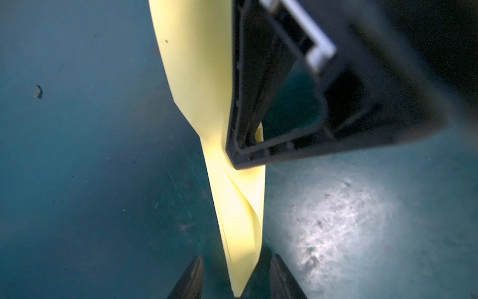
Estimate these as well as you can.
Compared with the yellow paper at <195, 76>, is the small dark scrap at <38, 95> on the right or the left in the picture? Left
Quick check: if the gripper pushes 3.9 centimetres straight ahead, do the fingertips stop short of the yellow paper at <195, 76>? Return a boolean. True
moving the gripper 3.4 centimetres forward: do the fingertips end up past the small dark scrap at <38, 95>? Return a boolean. False
